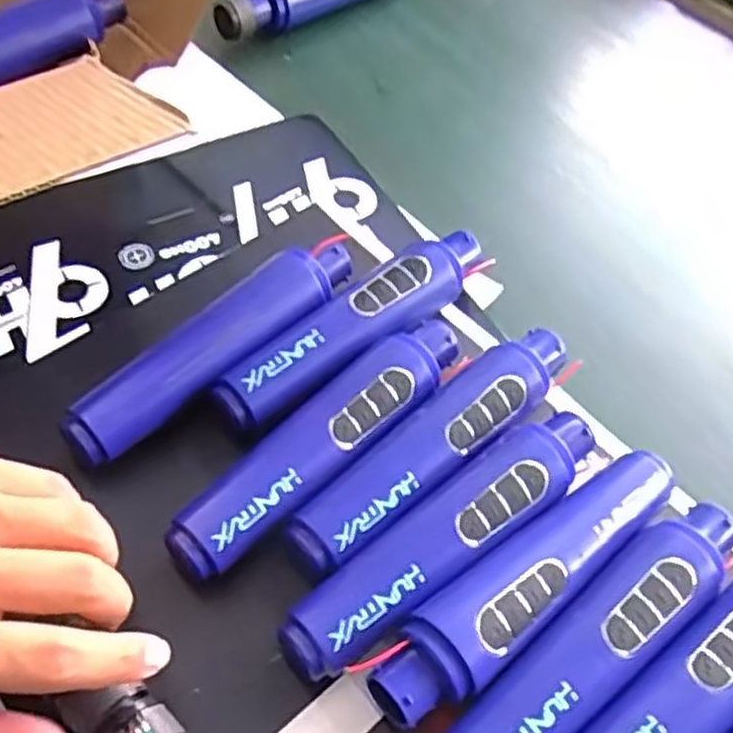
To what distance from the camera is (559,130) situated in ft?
2.01

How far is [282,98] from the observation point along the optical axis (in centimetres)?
59.6

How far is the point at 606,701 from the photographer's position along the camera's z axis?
0.31 m

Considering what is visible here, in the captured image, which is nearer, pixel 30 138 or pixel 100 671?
pixel 100 671

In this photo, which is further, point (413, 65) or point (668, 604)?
point (413, 65)

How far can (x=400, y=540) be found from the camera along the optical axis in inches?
13.34

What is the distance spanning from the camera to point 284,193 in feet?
1.65

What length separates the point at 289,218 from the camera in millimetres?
494

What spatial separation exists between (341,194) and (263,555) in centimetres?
25.1

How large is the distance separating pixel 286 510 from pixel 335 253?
154 mm

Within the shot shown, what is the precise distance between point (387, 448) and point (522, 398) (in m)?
0.07

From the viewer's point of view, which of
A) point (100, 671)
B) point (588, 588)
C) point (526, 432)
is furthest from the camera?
point (526, 432)

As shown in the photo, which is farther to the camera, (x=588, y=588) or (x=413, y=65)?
(x=413, y=65)

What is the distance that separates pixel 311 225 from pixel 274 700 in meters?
0.28

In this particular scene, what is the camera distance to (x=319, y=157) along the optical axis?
1.734 feet

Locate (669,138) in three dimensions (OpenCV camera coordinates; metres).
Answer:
(0.227, -0.170, 0.607)

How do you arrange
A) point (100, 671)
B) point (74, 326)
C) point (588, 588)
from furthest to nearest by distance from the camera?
1. point (74, 326)
2. point (588, 588)
3. point (100, 671)

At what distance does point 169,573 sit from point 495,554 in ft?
0.48

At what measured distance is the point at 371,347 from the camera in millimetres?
400

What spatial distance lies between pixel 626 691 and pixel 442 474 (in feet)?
0.38

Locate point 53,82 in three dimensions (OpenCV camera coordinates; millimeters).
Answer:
(-177, -160, 453)

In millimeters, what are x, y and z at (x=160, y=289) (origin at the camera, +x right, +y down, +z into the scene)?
(-117, -44, 452)

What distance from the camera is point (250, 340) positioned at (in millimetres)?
397
